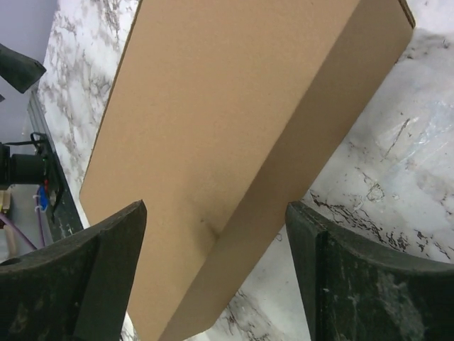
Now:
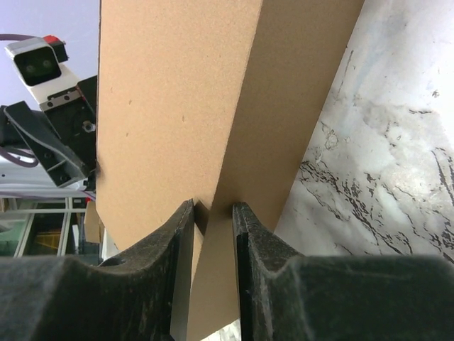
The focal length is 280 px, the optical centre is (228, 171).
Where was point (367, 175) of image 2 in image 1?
[418, 232]
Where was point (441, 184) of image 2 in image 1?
out of view
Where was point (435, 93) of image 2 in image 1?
out of view
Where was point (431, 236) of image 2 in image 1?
out of view
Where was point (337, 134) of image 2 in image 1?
[383, 189]
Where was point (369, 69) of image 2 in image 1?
[428, 142]
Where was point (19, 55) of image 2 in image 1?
out of view
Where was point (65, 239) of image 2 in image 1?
out of view
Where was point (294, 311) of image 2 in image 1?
on the gripper
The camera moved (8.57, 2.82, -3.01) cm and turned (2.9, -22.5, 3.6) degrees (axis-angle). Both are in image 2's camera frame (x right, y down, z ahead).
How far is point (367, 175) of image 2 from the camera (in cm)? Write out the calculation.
In image 1: (418, 232)
Lens distortion: small
Without the rotation = (418, 232) rotated by (-2.9, 22.5, -3.6) degrees = (667, 260)
Parallax in x = 667 − 367 = 300 px
Pixels from centre = 667 − 228 = 439 px
Depth = (focal length × move right − pixels from centre × move ahead) / parallax = (280 × 8.57 − 439 × (-3.01)) / 300 = (2399.6 − (-1321.39)) / 300 = 3720.99 / 300 = 12.4 cm
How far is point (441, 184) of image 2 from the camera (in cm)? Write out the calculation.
In image 1: out of view, so can't triangulate
Depth by eye ≈ 9.6 cm
